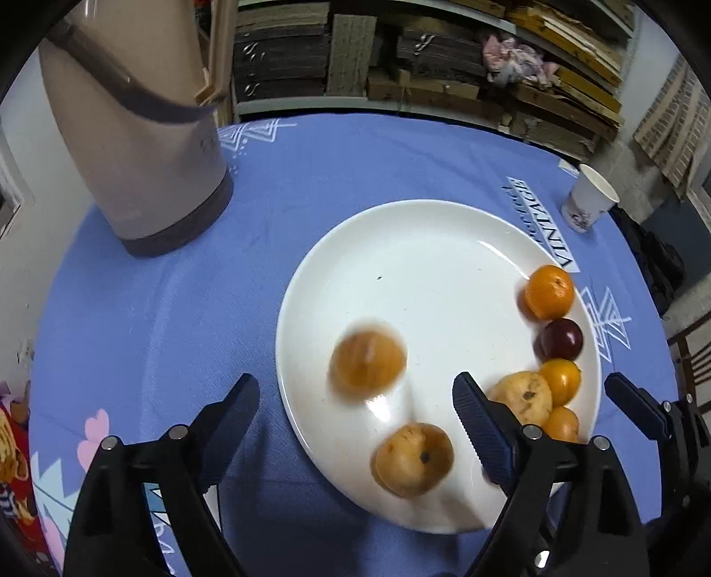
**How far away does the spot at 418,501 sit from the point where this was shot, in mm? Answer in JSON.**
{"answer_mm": 126}

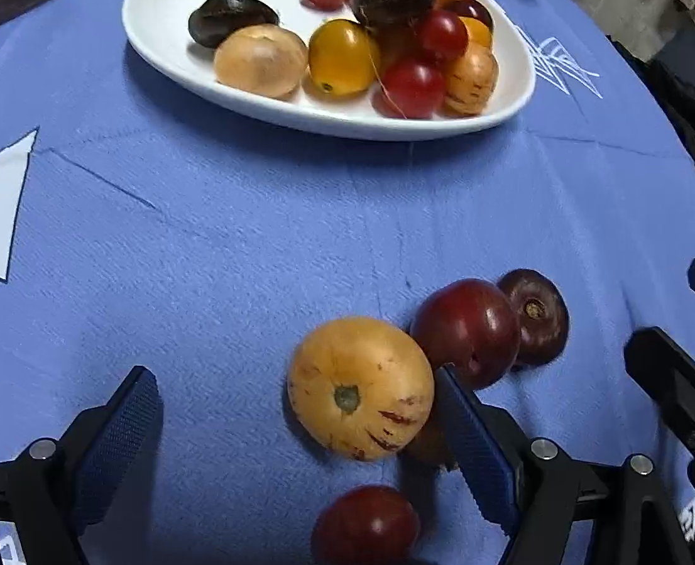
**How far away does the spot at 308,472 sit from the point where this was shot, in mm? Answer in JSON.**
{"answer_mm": 125}

